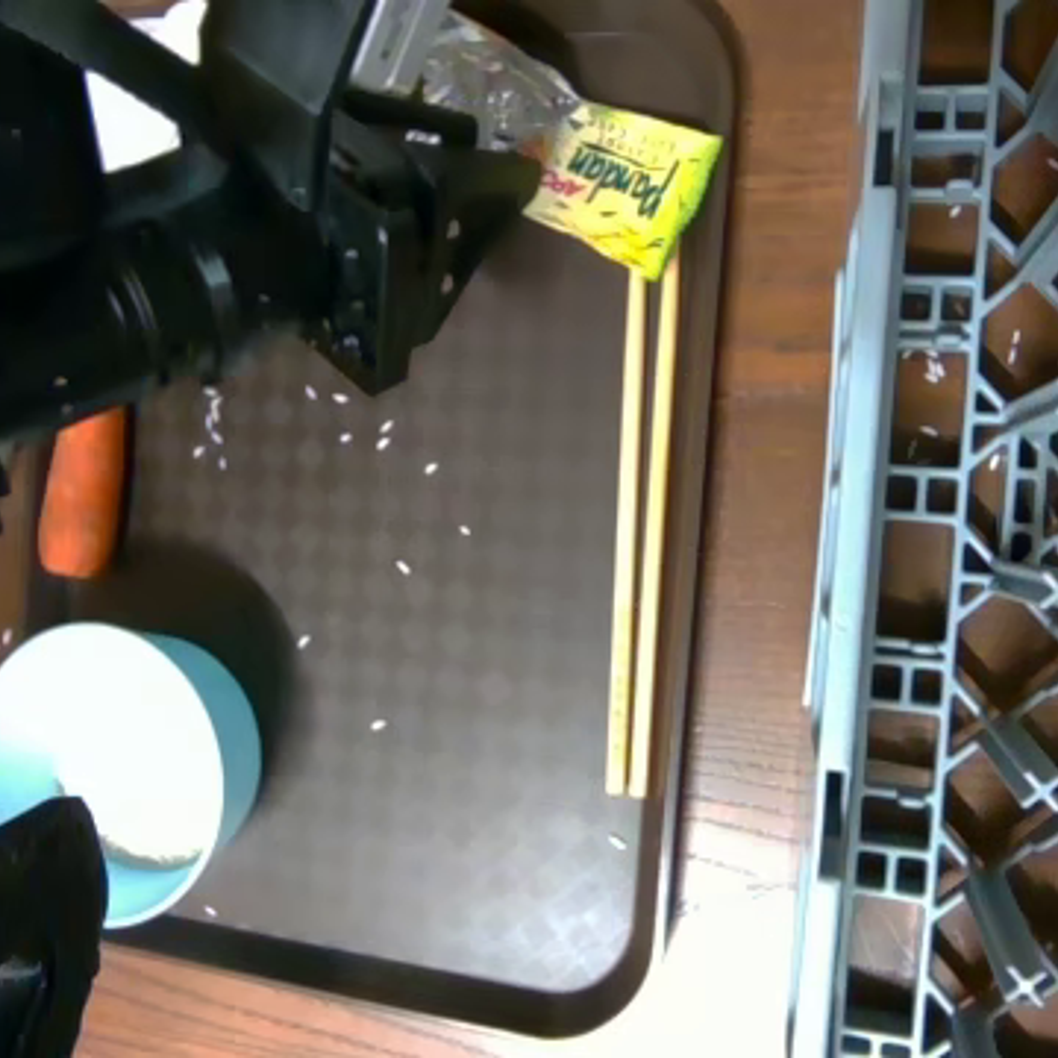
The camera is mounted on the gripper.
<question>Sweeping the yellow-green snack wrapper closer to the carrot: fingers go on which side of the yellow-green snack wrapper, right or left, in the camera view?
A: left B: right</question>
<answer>B</answer>
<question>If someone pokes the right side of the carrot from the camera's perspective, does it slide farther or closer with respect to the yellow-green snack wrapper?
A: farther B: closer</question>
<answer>A</answer>
